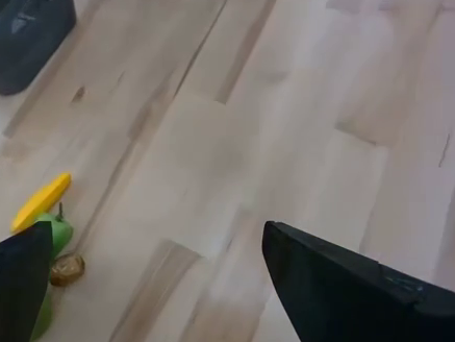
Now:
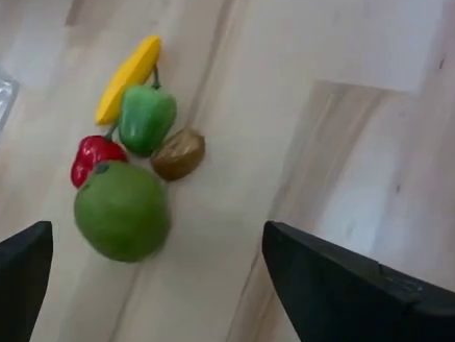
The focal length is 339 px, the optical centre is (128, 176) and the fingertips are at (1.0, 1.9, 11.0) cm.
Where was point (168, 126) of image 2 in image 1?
[62, 247]
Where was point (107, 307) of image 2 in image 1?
out of view
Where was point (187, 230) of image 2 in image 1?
[63, 325]
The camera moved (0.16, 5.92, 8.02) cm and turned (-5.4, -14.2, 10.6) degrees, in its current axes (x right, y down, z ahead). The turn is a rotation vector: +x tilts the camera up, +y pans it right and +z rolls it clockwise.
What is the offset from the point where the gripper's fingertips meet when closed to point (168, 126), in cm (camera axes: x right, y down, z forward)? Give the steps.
Same point in image 1: (62, 247)
Lens distortion: small
Corrected for the turn = (62, 247) rotated by (5.4, 14.2, -10.6) degrees = (158, 216)
Parallax in y = 216 − 126 = 90 px
Pixels from centre = 216 − 176 = 40 px
Depth = (focal length × move down − pixels from centre × move ahead) / parallax = (339 × 5.92 − 40 × 8.02) / 90 = (2006.88 − 320.8) / 90 = 1686.08 / 90 = 18.7 cm
Right of the camera = (x − centre x) × depth / focal length = (168 − 128) × 18.7 / 339 = 2.2 cm
Down from the camera = (y − centre y) × depth / focal length = (126 − 176) × 18.7 / 339 = -2.8 cm
From the fingertips = (right, down, depth) − fingertips = (2.2, -2.8, 18.7) − (1.0, 1.9, 11.0) = (1.2, -4.7, 7.7) cm
Would the fingertips close on that exact spot? no
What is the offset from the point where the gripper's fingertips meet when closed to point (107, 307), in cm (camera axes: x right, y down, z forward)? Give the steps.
Same point in image 1: out of view, so can't triangulate
Depth by eye ≈ 19.0 cm
Right of the camera = (x − centre x) × depth / focal length = (107 − 128) × 19.0 / 339 = -1.2 cm
Down from the camera = (y − centre y) × depth / focal length = (307 − 176) × 19.0 / 339 = 7.3 cm
From the fingertips = (right, down, depth) − fingertips = (-1.2, 7.3, 19.0) − (1.0, 1.9, 11.0) = (-2.2, 5.4, 8.0) cm
Would the fingertips close on that exact spot? no
